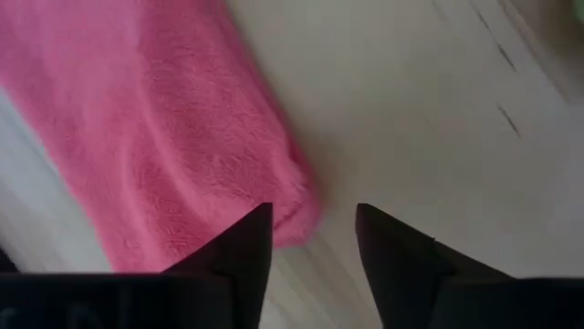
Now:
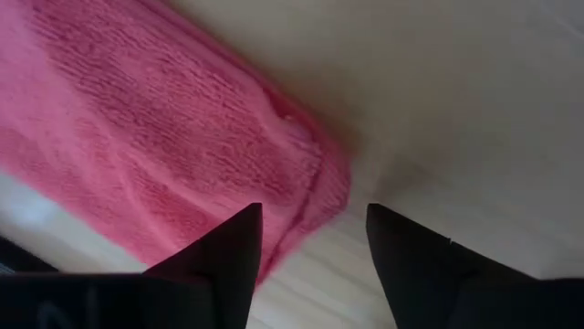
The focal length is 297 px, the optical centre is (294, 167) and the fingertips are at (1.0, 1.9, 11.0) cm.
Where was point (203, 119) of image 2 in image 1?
[228, 134]
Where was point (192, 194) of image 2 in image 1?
[190, 185]
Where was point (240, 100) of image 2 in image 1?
[265, 135]
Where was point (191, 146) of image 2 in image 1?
[208, 149]
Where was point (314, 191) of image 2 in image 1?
[291, 220]
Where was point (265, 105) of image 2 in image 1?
[281, 145]
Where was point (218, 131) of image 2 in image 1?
[236, 148]
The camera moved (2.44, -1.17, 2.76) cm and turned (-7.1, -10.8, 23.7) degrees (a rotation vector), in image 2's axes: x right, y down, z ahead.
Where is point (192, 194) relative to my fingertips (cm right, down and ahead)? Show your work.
Same point in image 1: (190, 185)
Lens distortion: small
Corrected for the turn = (190, 185) rotated by (7.1, 10.8, -23.7) degrees = (256, 176)
Shift in x = 256 − 192 = 64 px
Pixels from centre = 256 − 294 = -38 px
Depth = (focal length × move right − pixels from centre × move ahead) ÷ shift = (297 × 2.44 − (-38) × 2.76) ÷ 64 = (724.68 − (-104.88)) ÷ 64 = 829.56 ÷ 64 = 13.0 cm
Right of the camera = (x − centre x) × depth ÷ focal length = (192 − 294) × 13.0 ÷ 297 = -4.5 cm
Down from the camera = (y − centre y) × depth ÷ focal length = (194 − 167) × 13.0 ÷ 297 = 1.2 cm
From the fingertips = (right, down, depth) − fingertips = (-4.5, 1.2, 13.0) − (1.0, 1.9, 11.0) = (-5.5, -0.7, 2.0) cm
Is that point where the fingertips would close? no
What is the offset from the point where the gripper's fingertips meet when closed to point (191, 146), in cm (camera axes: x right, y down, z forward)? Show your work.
Same point in image 1: (208, 149)
Lens distortion: small
Corrected for the turn = (208, 149) rotated by (7.1, 10.8, -23.7) degrees = (257, 138)
Shift in x = 257 − 191 = 66 px
Pixels from centre = 257 − 294 = -37 px
Depth = (focal length × move right − pixels from centre × move ahead) ÷ shift = (297 × 2.44 − (-37) × 2.76) ÷ 66 = (724.68 − (-102.12)) ÷ 66 = 826.8 ÷ 66 = 12.5 cm
Right of the camera = (x − centre x) × depth ÷ focal length = (191 − 294) × 12.5 ÷ 297 = -4.3 cm
Down from the camera = (y − centre y) × depth ÷ focal length = (146 − 167) × 12.5 ÷ 297 = -0.9 cm
From the fingertips = (right, down, depth) − fingertips = (-4.3, -0.9, 12.5) − (1.0, 1.9, 11.0) = (-5.3, -2.8, 1.5) cm
Is that point where the fingertips would close? no
